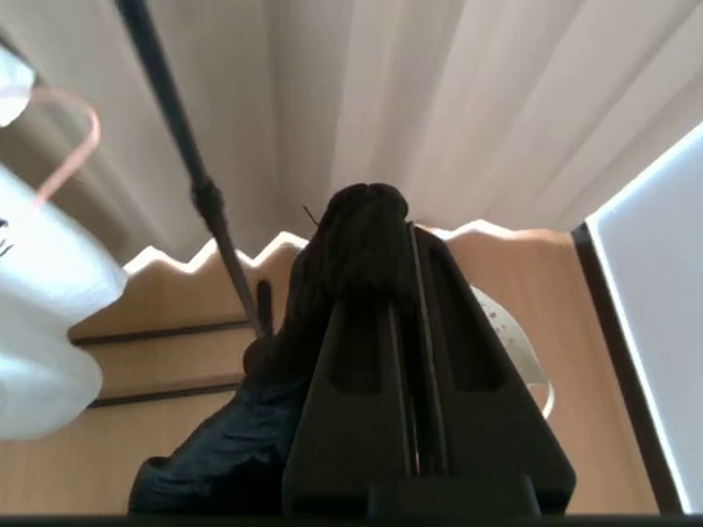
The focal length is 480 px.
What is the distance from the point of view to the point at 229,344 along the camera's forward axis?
4.194ft

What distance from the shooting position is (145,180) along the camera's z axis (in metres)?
0.94

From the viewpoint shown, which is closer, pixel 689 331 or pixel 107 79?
pixel 107 79

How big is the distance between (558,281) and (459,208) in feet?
1.47

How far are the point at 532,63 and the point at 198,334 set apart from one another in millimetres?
1008

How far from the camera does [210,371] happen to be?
1247mm

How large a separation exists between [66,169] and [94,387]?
405 millimetres

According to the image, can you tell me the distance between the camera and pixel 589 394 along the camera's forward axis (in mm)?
1327

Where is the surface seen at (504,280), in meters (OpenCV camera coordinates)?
(0.466, 0.051, 1.442)

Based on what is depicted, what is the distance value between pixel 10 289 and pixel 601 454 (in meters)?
1.39

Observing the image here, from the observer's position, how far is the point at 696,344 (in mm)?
1079

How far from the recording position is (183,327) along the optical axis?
1.28 meters

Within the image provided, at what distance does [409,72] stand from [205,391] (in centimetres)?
90.7

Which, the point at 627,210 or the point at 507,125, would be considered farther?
the point at 627,210

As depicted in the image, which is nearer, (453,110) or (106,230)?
(453,110)

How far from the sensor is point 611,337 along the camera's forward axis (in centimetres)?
138.2

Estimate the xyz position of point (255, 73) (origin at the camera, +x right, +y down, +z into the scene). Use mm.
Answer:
(-150, -300, 758)

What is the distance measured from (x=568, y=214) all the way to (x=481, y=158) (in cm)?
48.9

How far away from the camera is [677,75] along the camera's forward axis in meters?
0.84

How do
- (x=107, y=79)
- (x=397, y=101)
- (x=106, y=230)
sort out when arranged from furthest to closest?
(x=106, y=230)
(x=397, y=101)
(x=107, y=79)

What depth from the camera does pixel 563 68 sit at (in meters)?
0.80

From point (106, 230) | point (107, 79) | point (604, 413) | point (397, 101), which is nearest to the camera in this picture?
point (107, 79)

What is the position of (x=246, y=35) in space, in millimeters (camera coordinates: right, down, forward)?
(-149, -327, 688)
